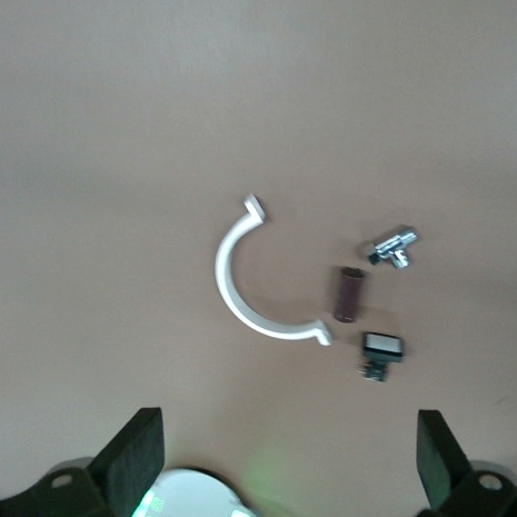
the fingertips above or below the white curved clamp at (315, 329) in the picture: Below.
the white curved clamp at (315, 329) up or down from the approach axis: Down.
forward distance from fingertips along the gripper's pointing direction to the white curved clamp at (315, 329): 36.8 centimeters.
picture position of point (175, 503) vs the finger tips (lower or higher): Lower.
